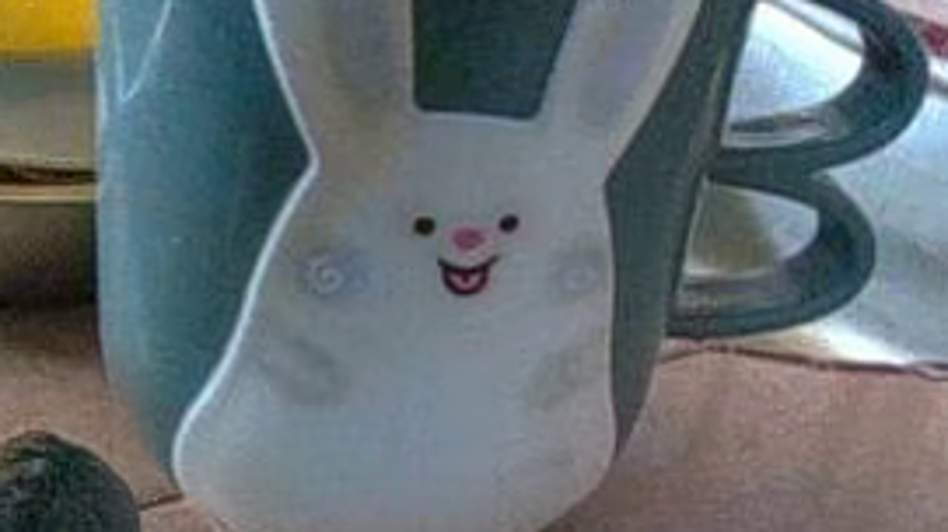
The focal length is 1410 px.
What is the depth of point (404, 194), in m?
0.15
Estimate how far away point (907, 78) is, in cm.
19.2
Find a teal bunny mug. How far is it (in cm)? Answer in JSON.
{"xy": [428, 22], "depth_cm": 14.1}
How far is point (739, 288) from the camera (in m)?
0.21
